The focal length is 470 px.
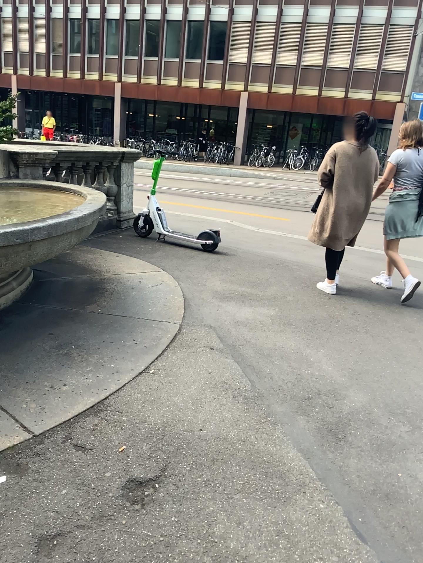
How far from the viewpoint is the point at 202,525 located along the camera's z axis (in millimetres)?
1771

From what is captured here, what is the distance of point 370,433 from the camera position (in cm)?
242

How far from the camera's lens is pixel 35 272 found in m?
4.29

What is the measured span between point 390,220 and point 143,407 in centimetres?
306

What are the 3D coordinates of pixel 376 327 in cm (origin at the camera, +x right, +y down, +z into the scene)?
(135, 43, 382)

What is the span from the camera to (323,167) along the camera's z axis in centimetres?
427

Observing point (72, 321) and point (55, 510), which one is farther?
point (72, 321)

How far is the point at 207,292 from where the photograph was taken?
4.28m

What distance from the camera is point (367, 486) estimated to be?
2.06 metres

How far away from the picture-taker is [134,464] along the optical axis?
2068mm

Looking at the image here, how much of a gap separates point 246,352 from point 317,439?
0.97m

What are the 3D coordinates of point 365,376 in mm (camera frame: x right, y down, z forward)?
(999, 650, 3018)

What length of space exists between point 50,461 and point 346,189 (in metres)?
3.34

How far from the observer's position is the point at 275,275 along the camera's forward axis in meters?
4.98

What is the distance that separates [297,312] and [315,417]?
1.56 m

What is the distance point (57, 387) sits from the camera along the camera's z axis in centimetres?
257

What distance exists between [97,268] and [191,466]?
9.64 ft

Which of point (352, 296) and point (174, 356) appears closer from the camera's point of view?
point (174, 356)

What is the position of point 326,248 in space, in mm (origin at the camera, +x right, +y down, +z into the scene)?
(1098, -256, 4461)

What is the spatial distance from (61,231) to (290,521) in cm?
212

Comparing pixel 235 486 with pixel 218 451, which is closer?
pixel 235 486

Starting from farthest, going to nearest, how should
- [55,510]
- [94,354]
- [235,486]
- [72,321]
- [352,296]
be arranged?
[352,296] > [72,321] > [94,354] > [235,486] > [55,510]

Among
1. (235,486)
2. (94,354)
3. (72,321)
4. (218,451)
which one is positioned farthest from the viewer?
(72,321)
